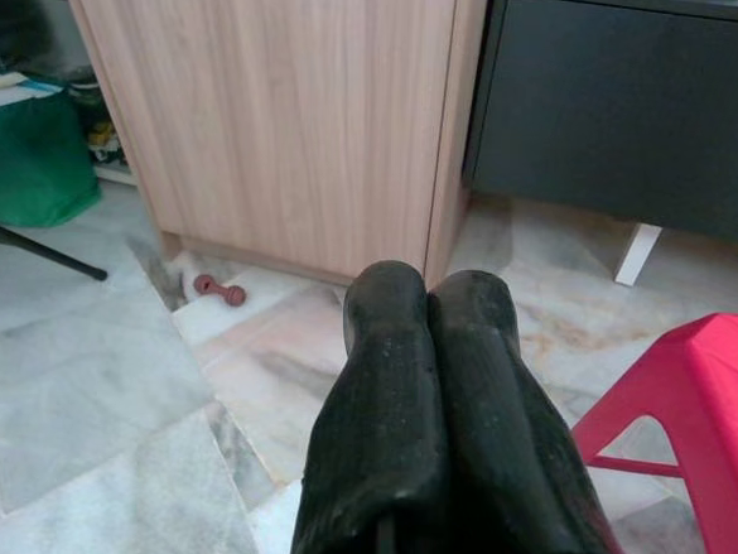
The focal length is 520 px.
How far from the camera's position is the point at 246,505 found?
2.228 feet

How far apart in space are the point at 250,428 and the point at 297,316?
224 millimetres

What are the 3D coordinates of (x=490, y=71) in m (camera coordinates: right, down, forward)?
(0.176, -0.299, 0.728)

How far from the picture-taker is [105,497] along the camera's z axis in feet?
2.25

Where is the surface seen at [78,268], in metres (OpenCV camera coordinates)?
(-0.515, -0.016, 0.911)

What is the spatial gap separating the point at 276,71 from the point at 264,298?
41.9 centimetres

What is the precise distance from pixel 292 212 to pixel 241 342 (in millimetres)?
239

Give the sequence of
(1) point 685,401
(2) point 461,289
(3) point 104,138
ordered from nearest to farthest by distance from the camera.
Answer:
(2) point 461,289 → (1) point 685,401 → (3) point 104,138

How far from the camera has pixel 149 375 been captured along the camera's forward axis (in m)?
0.82

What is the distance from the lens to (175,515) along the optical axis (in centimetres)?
67.1

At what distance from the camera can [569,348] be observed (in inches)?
34.06

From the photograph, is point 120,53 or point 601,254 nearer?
point 120,53

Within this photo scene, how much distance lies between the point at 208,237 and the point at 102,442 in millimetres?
373

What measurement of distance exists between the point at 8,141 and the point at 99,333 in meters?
0.42

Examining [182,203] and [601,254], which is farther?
[601,254]

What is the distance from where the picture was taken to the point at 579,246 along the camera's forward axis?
1053 millimetres

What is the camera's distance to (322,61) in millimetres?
639

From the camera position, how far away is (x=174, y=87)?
29.00 inches

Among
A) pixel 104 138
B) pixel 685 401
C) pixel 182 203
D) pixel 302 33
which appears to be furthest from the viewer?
pixel 104 138

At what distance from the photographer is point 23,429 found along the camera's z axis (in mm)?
757

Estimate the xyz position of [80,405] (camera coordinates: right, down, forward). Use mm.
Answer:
(-443, 197, 786)

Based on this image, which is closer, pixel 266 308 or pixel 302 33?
pixel 302 33

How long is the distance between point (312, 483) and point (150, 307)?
940 mm
